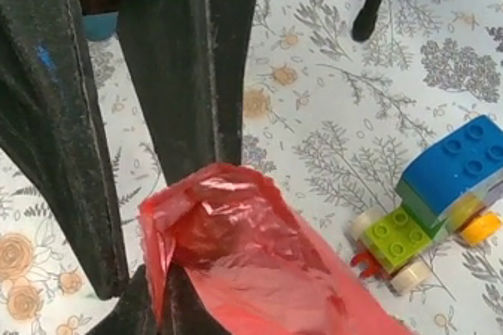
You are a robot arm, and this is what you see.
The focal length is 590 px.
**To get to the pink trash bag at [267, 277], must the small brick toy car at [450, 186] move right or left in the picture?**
left

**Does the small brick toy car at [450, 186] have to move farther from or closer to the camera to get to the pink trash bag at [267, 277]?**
closer

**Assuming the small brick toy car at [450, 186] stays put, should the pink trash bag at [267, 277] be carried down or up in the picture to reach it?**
up

